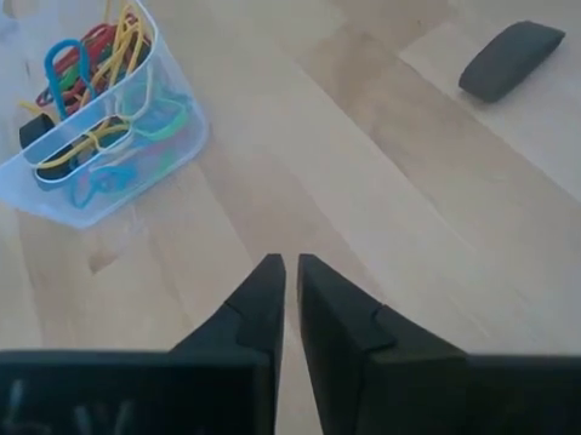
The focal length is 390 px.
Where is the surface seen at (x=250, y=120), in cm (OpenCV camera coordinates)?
(-2.7, -6.4, 25.8)

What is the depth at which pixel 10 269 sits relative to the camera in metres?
0.259

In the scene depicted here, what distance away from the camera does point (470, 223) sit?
195 mm

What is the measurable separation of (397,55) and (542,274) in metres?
0.149

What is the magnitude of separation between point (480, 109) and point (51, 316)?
0.280 meters

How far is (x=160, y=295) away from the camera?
0.221 meters

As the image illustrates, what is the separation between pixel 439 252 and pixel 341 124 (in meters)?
0.094

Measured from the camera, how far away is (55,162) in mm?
197

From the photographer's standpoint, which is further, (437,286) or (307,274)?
(437,286)

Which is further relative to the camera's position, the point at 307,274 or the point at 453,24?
the point at 453,24

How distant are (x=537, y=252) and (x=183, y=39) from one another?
284 mm

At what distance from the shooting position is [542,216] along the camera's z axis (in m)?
0.189

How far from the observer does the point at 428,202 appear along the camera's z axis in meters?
0.205

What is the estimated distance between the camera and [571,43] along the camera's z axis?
0.727 ft

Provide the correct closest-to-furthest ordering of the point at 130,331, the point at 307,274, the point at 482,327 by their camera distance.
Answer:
the point at 307,274 < the point at 482,327 < the point at 130,331

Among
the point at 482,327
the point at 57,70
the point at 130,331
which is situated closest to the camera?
the point at 482,327

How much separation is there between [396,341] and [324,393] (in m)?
0.028

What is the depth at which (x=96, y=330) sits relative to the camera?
22.2 cm

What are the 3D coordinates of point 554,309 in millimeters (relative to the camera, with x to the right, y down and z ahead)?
(108, 38, 172)

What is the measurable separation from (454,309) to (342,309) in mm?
125

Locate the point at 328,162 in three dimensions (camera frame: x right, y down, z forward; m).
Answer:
(0.021, -0.031, 0.229)

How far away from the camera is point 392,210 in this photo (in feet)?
0.681

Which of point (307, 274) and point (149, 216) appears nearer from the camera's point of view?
point (307, 274)
